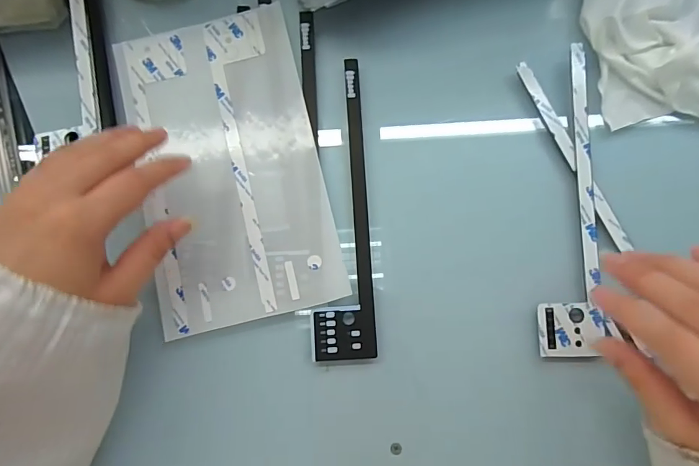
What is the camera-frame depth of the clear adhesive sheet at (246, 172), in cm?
31.2
